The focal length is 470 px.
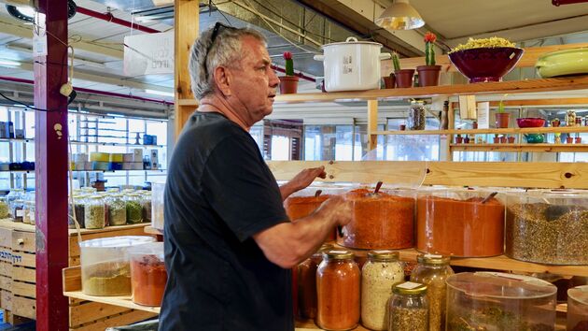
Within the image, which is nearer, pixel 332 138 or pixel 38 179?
pixel 38 179

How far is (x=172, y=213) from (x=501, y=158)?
26.0ft

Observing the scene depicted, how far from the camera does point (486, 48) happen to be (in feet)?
4.78

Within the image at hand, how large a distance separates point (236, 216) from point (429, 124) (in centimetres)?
769

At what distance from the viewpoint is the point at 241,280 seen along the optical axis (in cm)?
116

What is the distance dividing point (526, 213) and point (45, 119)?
2.25m

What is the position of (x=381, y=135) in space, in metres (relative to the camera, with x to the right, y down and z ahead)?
(0.85, -0.30, 4.63)

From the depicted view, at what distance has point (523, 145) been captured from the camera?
4453 mm

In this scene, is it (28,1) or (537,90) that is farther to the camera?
(28,1)

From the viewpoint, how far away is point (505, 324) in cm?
132

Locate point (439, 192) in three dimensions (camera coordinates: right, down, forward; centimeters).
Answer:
(47, 9, 153)

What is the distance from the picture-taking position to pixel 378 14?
4387mm

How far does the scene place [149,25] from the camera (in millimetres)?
5160

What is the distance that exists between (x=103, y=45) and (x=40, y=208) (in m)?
3.84

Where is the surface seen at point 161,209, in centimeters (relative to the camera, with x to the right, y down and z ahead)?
(-57, 19, 202)

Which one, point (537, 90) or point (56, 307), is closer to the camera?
point (537, 90)

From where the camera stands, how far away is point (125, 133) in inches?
377

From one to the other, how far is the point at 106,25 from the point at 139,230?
9.19 feet

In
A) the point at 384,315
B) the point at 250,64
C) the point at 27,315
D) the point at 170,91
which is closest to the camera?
the point at 250,64

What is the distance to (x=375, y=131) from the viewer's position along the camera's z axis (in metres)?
4.36

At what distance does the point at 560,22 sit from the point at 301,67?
259cm

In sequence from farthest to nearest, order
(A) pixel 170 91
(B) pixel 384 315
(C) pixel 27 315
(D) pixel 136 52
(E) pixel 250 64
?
(A) pixel 170 91, (C) pixel 27 315, (D) pixel 136 52, (B) pixel 384 315, (E) pixel 250 64

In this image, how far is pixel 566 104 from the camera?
4410 millimetres
